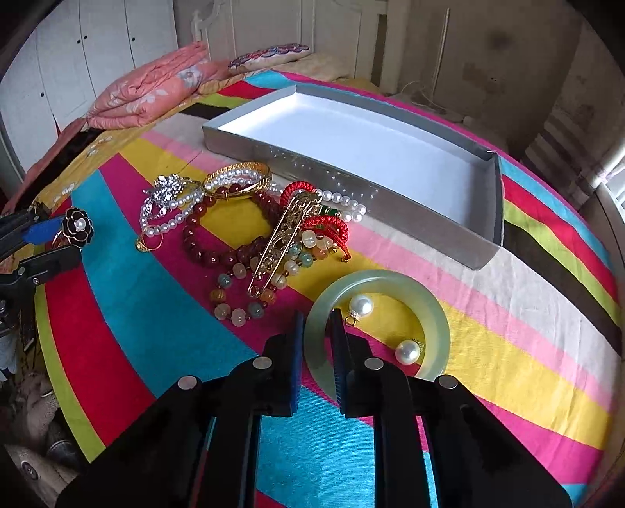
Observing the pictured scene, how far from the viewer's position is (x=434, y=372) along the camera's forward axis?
99 mm

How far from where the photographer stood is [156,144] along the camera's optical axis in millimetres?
259

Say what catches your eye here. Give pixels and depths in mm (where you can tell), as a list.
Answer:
- empty silver tray (410, 219): 155 mm
- pale green jade bangle (437, 324)
- folded pink quilt (156, 92): 671 mm

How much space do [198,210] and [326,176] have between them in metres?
0.102

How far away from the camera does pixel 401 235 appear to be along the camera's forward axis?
0.167 meters

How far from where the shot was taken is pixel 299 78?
40.3 centimetres

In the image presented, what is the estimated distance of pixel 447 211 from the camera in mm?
181

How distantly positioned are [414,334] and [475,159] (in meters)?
0.232

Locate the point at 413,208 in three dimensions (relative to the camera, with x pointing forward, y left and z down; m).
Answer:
(0.147, -0.065, -0.032)

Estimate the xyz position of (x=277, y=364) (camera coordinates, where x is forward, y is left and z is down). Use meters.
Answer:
(0.080, 0.013, 0.038)

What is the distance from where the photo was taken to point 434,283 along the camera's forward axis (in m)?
0.145

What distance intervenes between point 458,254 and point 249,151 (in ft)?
0.626

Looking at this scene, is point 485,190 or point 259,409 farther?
point 485,190

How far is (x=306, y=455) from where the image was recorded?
0.090 metres

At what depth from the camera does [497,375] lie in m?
0.107

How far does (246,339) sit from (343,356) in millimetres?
64

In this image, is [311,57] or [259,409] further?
[311,57]

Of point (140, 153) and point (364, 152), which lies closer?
point (364, 152)
